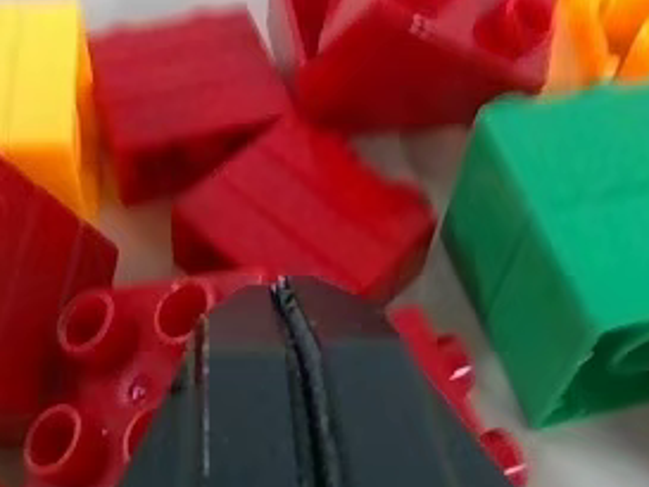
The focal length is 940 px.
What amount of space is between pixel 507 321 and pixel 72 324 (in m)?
0.061

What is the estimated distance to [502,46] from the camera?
14.2 cm

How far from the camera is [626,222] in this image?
0.125m

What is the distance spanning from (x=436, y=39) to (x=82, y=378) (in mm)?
70

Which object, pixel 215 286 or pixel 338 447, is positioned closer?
pixel 338 447

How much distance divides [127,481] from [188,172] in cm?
8.7

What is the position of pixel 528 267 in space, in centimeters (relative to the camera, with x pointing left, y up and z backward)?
(-2.7, -0.3, -12.8)

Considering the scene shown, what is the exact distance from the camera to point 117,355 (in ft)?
0.373

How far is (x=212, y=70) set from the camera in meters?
0.151

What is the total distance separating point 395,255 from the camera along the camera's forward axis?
13.4 cm

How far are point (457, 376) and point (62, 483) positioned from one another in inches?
2.07

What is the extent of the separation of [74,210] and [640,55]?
9.7 cm

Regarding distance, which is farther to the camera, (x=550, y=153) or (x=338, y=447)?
(x=550, y=153)

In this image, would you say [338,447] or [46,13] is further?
[46,13]

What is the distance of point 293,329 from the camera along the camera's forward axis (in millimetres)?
79

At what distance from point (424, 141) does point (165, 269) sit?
4.9 cm

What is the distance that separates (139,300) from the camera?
0.384ft

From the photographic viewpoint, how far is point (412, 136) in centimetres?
16.0

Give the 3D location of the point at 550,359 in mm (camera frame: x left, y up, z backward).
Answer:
(-30, -15, -127)

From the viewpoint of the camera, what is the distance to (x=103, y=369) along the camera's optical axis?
0.375ft

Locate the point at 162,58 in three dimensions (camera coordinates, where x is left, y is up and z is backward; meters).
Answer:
(0.026, 0.030, -0.152)
